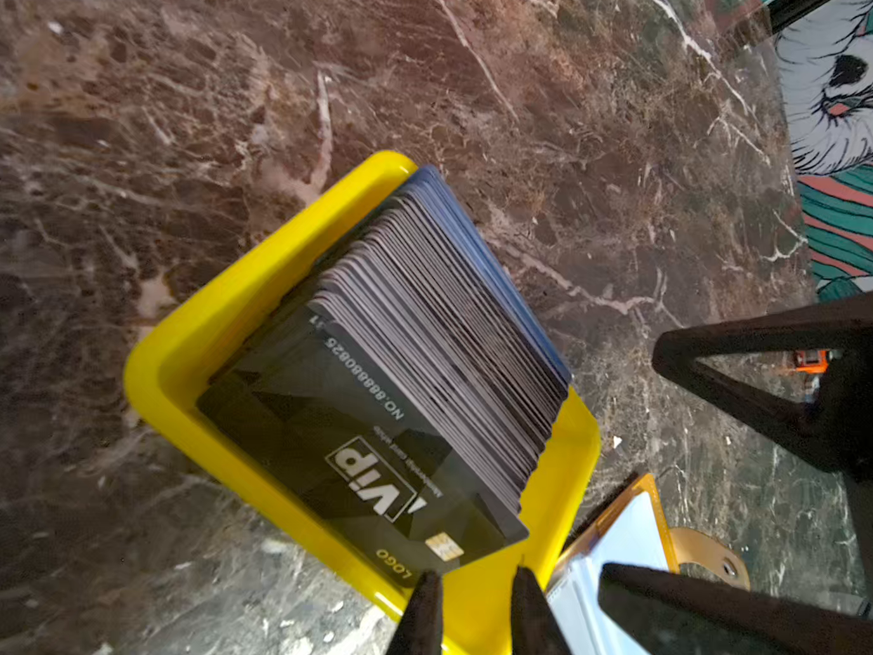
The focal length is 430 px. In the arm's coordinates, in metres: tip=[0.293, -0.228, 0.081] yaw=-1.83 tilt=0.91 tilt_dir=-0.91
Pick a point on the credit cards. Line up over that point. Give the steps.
Credit cards: pixel (403, 376)
Where the gripper would land: (356, 547)
Offset right in the picture ≈ -0.006 m (as if seen from straight overhead; perspective puts the point's pixel right of the landing spot)
Offset up in the picture ≈ 0.047 m
Picture right, in the arm's axes = (cos(yaw), sin(yaw)) = (cos(-1.83), sin(-1.83)) = (-0.256, -0.967)
Picture up, in the arm's axes = (-sin(yaw), cos(yaw)) = (0.967, -0.256)
Move = offset right × picture right + offset up × picture up = -0.006 × (-0.256, -0.967) + 0.047 × (0.967, -0.256) = (0.047, -0.006) m
Target = tip + move = (0.293, -0.228) + (0.047, -0.006) = (0.340, -0.234) m
Distance to move = √(0.047² + (-0.006)²) = 0.047 m
Lined up before moving (within 0.02 m)? 0.047 ≥ 0.02, so no
